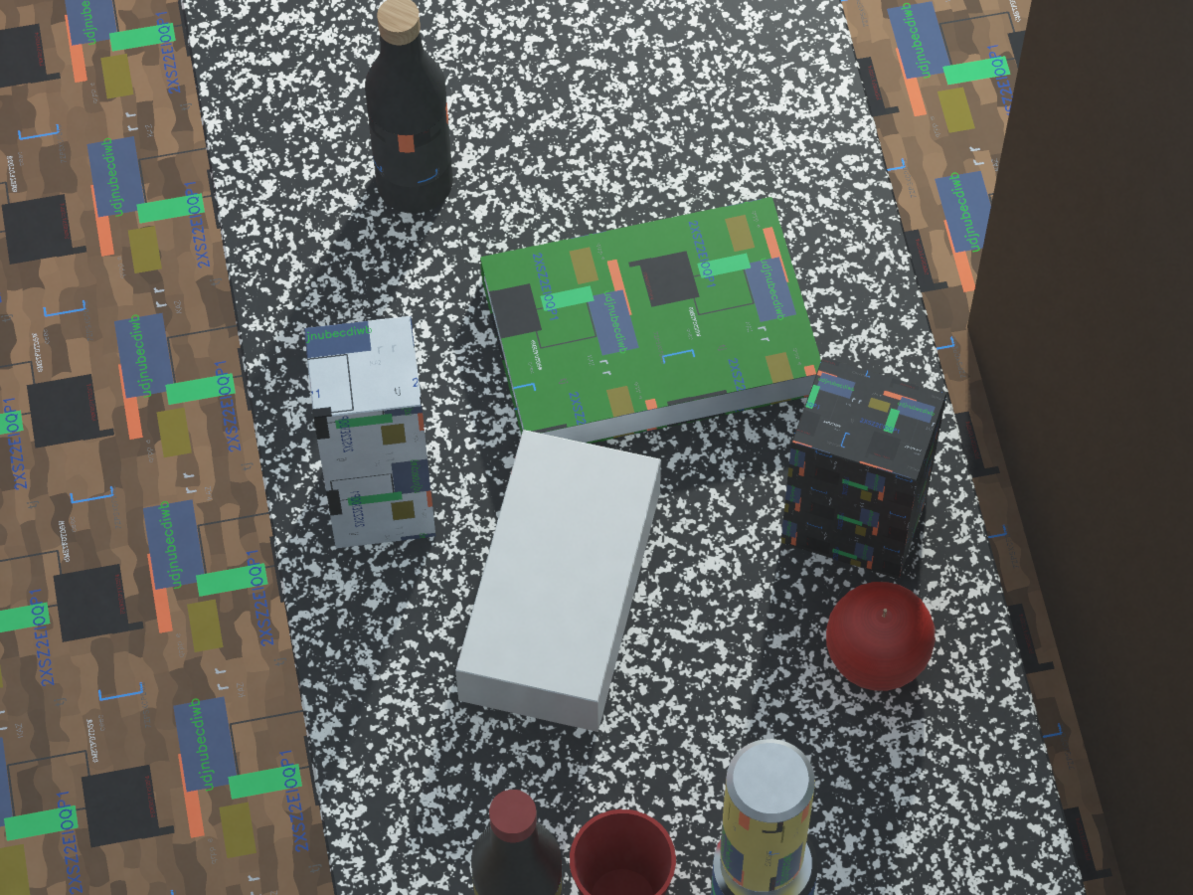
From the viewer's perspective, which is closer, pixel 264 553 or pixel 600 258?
pixel 600 258

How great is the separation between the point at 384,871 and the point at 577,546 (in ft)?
0.883

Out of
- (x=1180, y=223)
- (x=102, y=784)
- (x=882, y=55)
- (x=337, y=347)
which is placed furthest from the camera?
(x=882, y=55)

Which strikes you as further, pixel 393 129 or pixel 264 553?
pixel 264 553

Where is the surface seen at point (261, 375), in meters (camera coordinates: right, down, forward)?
(-0.253, -0.054, 2.580)

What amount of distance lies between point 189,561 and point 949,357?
818 mm

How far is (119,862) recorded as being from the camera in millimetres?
3329

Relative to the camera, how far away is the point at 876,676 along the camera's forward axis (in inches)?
95.15

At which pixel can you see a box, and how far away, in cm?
[861, 466], 236.4 cm

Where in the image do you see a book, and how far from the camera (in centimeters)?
(651, 324), 255.8 centimeters

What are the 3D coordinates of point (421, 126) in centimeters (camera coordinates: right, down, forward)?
(-13.0, -23.8, 253.3)

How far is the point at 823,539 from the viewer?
8.157ft

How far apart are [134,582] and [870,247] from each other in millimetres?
1115

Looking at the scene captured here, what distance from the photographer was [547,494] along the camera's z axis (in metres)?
2.471

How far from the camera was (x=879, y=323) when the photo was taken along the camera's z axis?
2.598 metres

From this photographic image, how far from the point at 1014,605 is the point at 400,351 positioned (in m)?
1.254

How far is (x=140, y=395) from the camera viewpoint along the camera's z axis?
3.557 meters

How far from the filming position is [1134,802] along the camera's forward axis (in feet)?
10.504

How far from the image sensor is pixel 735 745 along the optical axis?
2.446 meters
